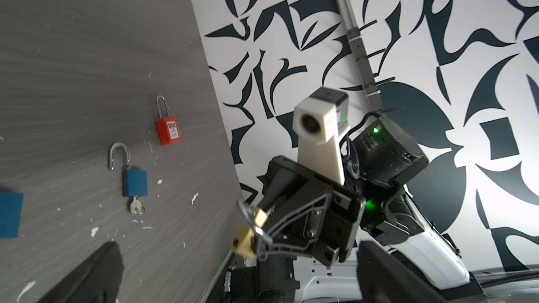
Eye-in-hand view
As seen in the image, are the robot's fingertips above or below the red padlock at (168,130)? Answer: below
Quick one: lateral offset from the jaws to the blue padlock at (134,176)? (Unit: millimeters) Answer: 142 millimeters left
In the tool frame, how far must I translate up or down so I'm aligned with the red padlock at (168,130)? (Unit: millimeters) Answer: 131 millimeters down
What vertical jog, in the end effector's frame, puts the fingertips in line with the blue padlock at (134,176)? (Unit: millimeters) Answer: 138 millimeters down
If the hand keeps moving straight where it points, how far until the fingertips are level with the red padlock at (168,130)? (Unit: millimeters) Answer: 327 millimeters
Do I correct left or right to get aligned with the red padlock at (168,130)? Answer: left
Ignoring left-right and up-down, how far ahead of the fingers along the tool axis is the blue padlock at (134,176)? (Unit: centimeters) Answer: 21.7 centimeters
